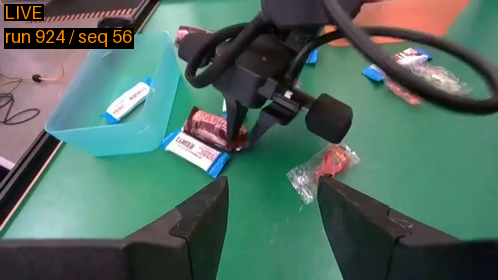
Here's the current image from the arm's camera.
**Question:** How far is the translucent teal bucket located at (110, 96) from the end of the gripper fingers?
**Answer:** Distance is 0.389 m.

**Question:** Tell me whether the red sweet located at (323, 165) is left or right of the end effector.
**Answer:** right

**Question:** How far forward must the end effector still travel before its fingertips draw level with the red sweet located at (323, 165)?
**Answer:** 0.151 m ahead.

